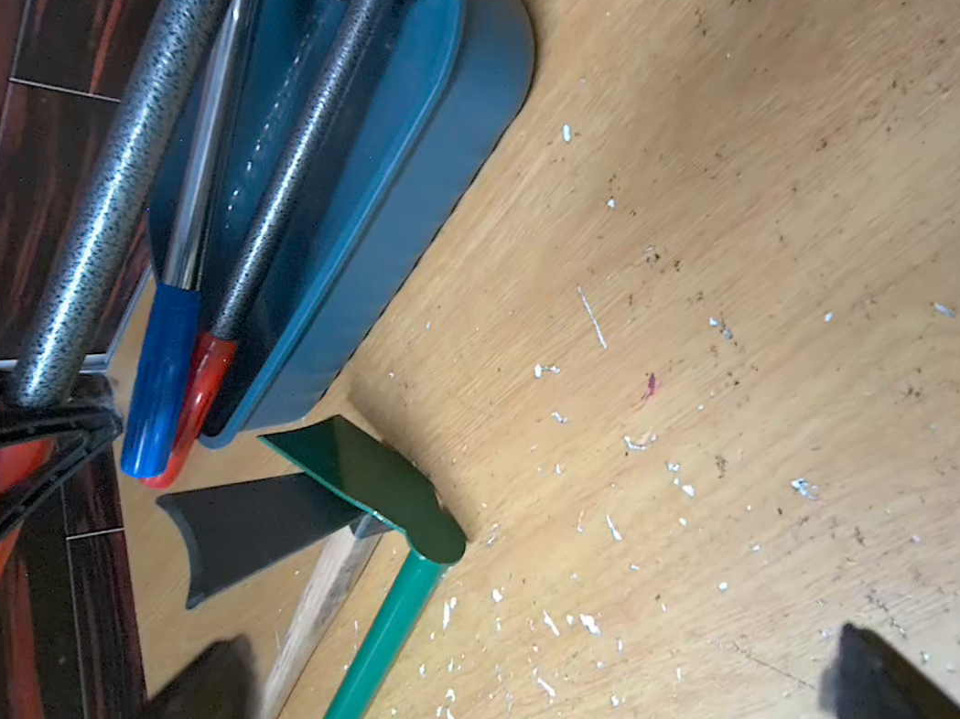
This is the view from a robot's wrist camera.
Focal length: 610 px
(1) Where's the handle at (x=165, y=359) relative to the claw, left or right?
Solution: left
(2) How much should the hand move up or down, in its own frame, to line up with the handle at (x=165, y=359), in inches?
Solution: 3.9 down
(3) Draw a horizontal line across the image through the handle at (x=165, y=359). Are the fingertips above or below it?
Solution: below
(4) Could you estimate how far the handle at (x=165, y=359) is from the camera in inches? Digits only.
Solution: 14.6
